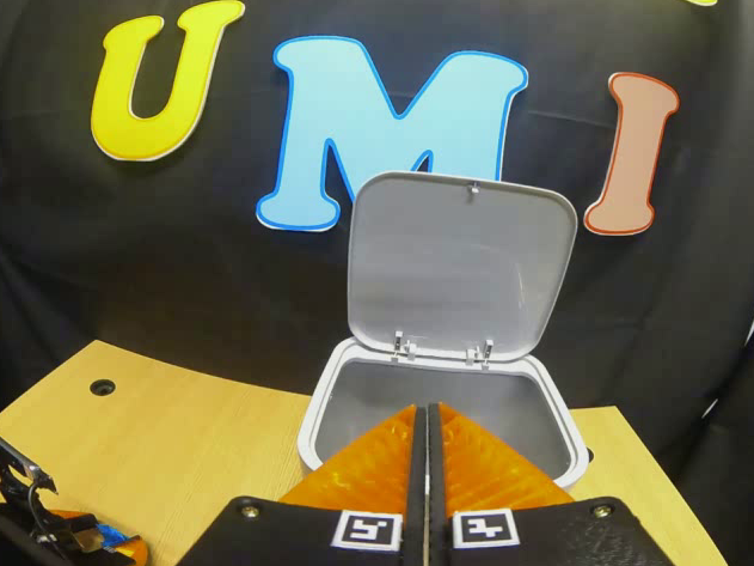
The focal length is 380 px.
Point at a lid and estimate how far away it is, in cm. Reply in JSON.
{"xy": [457, 238], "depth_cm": 31.7}
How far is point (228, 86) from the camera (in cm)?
45.3
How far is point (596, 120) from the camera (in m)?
0.504
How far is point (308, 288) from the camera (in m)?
0.548
